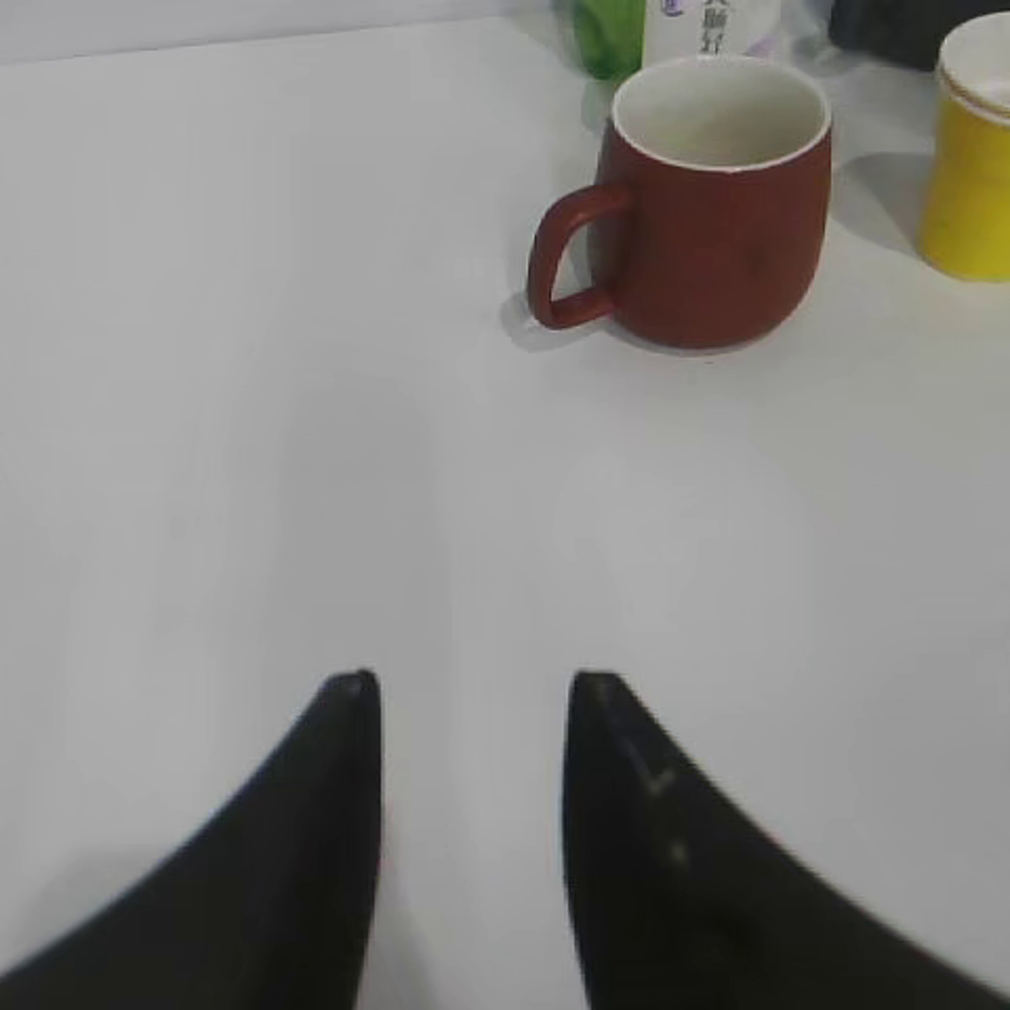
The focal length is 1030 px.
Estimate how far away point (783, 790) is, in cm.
28.3
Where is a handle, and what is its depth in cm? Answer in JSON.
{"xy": [586, 205], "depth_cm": 36.1}
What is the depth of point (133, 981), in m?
0.063
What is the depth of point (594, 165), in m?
0.492
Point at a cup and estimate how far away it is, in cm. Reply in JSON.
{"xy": [703, 211], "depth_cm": 35.3}
